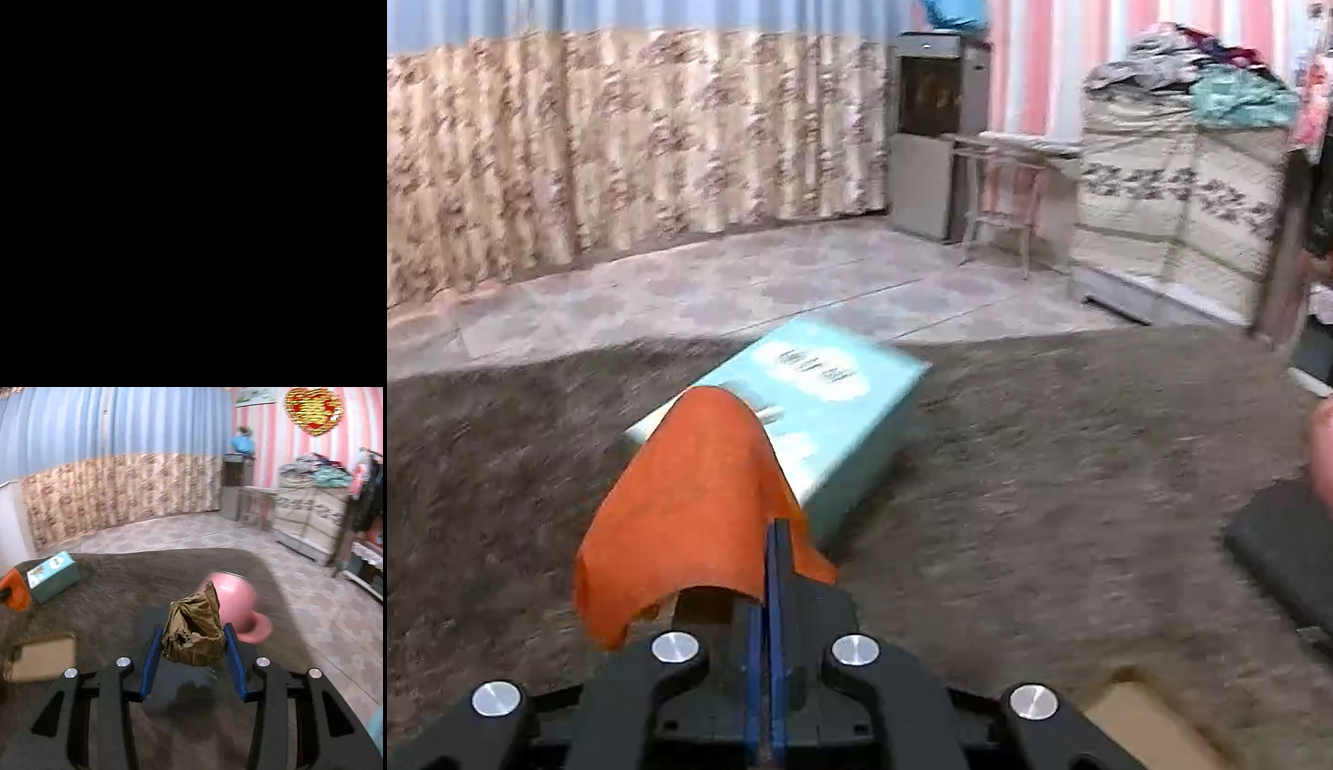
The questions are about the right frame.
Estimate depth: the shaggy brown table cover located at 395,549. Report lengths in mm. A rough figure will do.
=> Roughly 169 millimetres.
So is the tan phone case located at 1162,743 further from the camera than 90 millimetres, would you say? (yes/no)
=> Yes.
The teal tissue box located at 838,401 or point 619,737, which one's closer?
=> Point 619,737.
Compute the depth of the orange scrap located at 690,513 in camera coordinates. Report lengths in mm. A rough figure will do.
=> Roughly 101 millimetres.
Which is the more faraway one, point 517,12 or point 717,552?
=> Point 517,12.
